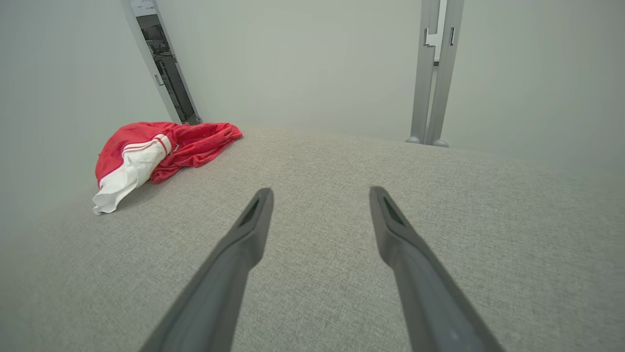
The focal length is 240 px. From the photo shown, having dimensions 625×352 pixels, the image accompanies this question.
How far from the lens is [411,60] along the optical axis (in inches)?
22.54

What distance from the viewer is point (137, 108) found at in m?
0.784

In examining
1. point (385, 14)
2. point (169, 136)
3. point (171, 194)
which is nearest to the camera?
point (171, 194)

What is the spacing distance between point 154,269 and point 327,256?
0.170 m

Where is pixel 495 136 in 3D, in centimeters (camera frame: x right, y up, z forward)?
(44.2, 9.4, 56.2)

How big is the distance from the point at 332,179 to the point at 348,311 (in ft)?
0.541

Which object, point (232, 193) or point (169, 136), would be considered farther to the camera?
point (169, 136)

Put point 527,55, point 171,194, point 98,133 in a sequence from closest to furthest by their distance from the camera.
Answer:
1. point 171,194
2. point 527,55
3. point 98,133

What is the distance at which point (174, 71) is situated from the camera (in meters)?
1.025

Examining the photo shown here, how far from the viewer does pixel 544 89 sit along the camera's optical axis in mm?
469

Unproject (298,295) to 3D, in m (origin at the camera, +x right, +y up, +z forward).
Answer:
(-0.010, -0.093, 0.187)

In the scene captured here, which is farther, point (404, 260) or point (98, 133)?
point (98, 133)

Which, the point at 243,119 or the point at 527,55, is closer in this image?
the point at 527,55

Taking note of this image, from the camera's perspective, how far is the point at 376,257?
20.2cm

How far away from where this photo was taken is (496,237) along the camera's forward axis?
202 mm

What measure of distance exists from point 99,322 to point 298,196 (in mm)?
217

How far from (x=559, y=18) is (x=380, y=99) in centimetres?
37.6

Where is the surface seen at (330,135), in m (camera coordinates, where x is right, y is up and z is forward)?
(0.037, 0.076, 0.456)

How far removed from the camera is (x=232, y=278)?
0.220ft

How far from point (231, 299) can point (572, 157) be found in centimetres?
74.1

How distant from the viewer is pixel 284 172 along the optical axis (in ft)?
1.100

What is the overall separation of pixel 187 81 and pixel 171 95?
0.301 ft

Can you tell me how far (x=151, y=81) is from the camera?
800 mm
